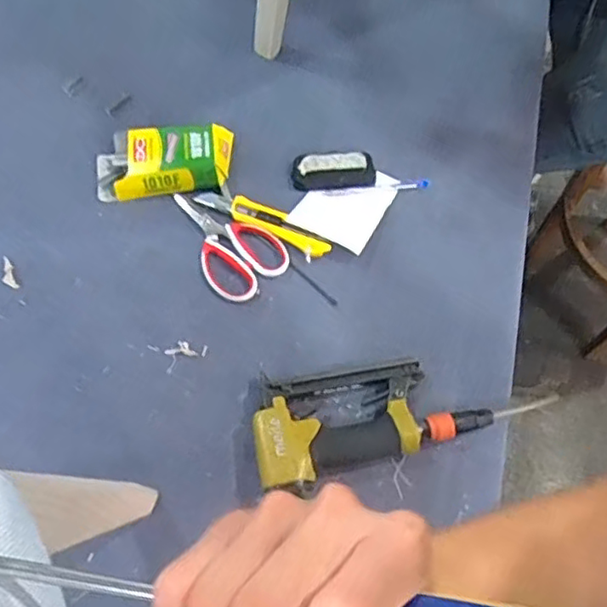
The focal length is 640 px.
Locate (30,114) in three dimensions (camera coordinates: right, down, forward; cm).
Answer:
(-38.2, -26.4, 89.5)

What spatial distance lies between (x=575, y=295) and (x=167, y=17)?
4.077 ft

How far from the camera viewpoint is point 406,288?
2.622ft

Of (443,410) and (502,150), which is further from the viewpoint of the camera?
(502,150)

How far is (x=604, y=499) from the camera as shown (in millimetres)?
342

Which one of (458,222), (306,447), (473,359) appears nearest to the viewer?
(306,447)

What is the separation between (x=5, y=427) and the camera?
69.1 cm

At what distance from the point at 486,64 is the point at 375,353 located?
56.3cm

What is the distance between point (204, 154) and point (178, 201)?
0.070 meters

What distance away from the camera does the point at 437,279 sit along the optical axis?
813 mm

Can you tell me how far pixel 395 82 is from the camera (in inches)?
38.00

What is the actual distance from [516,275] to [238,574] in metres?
0.693

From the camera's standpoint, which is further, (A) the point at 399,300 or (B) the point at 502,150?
(B) the point at 502,150

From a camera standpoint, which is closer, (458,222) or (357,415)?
(357,415)

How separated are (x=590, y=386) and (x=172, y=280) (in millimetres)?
1217

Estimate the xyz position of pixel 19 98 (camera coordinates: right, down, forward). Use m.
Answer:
(-0.401, -0.290, 0.906)

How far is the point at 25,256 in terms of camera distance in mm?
787

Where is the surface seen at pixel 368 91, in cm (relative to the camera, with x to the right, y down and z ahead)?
(9.7, -31.5, 94.0)

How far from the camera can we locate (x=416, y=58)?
3.343 ft

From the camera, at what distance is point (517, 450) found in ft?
5.067

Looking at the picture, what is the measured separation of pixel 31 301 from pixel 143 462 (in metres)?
0.240

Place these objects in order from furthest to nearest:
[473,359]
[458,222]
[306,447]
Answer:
[458,222] → [473,359] → [306,447]

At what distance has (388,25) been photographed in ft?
3.409
